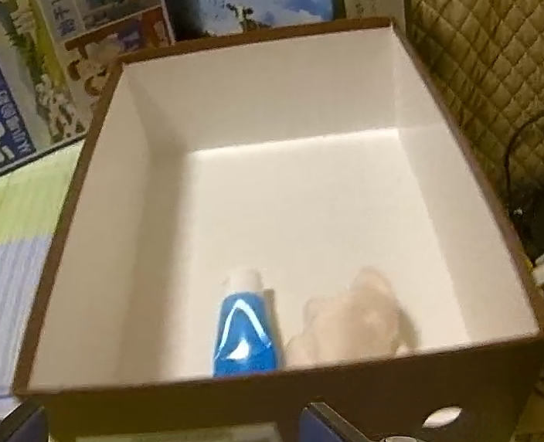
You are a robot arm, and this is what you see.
[request] How far from the camera would you say point (347, 148) is in m? Leave out the unit.
[reply] 0.539
[request] Estimate the camera's range to point (501, 79). Answer in m. Leave out the unit.
[reply] 0.723
[request] quick q: point (406, 387) farther from cam than point (430, 208)? Yes or no?
[reply] No.
[request] If I drew a straight line from point (418, 384) to point (196, 297), how long would it be in m? Leave out the unit.
[reply] 0.221
[request] If you measured from the camera, would point (418, 384) or point (448, 178) be closer?
[reply] point (418, 384)
